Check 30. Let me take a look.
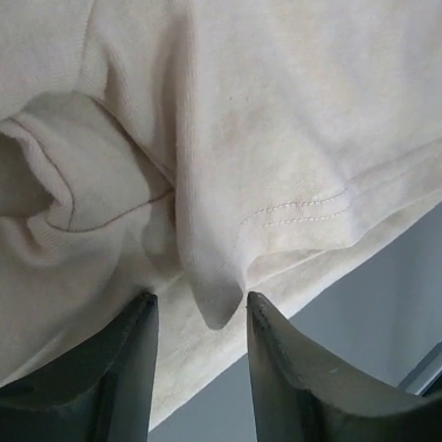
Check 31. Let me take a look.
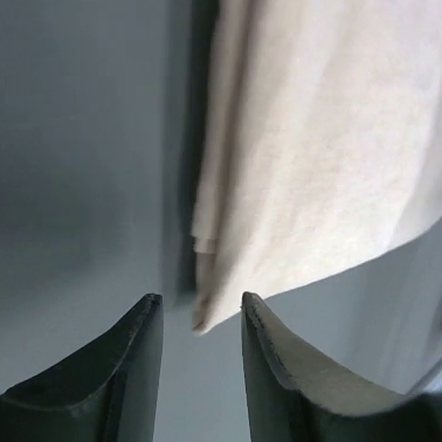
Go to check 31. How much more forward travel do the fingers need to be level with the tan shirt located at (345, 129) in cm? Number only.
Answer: 7.1
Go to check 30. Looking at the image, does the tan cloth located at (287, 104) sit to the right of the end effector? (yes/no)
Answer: Yes
